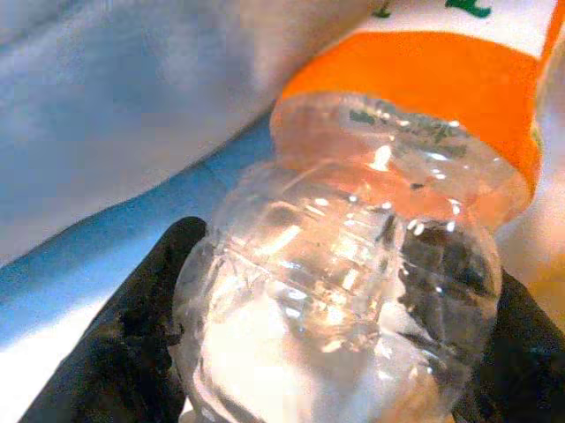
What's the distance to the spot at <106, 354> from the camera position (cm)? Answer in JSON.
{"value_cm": 5.9}

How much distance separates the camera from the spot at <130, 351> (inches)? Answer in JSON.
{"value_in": 2.4}

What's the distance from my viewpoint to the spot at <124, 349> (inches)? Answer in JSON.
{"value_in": 2.4}

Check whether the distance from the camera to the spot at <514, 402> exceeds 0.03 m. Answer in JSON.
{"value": true}

